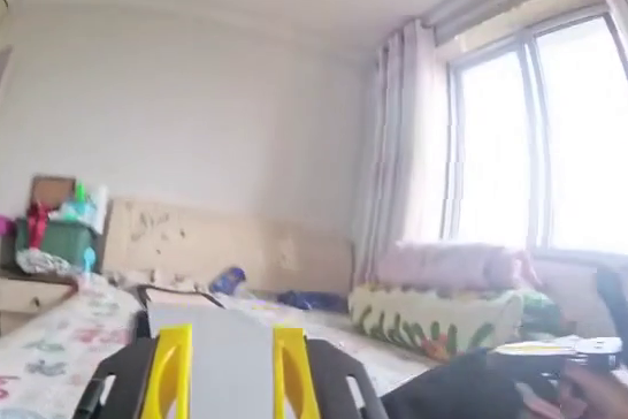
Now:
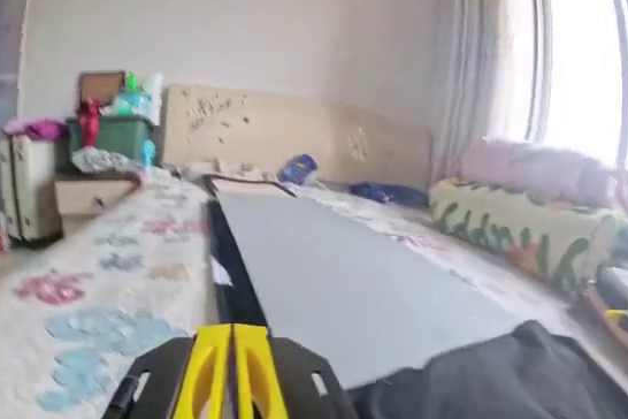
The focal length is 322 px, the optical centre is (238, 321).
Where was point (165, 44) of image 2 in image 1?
[113, 156]
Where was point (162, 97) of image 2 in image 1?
[107, 208]
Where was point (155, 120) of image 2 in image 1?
[99, 229]
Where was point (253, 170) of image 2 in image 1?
[186, 282]
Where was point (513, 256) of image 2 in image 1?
[425, 348]
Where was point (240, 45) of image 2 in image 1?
[181, 162]
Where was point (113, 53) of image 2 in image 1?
[66, 159]
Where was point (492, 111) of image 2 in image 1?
[408, 214]
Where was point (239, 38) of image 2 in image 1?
[181, 156]
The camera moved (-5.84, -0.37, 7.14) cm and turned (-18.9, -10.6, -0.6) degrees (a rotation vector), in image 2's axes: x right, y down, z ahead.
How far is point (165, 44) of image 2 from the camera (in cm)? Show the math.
Match in image 1: (113, 156)
Lens distortion: too large to triangulate
Depth by eye ≈ 197.6 cm
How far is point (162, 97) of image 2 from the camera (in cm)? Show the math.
Match in image 1: (107, 208)
Lens distortion: too large to triangulate
Depth by eye ≈ 216.9 cm
